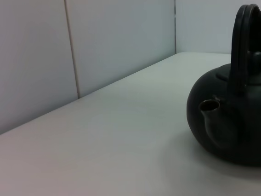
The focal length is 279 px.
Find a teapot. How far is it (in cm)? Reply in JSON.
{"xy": [243, 113], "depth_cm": 25.0}
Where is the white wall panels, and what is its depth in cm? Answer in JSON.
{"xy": [92, 35], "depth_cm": 51.5}
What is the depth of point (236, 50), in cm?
25.3
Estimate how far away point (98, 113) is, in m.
0.44
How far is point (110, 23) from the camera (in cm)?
55.3
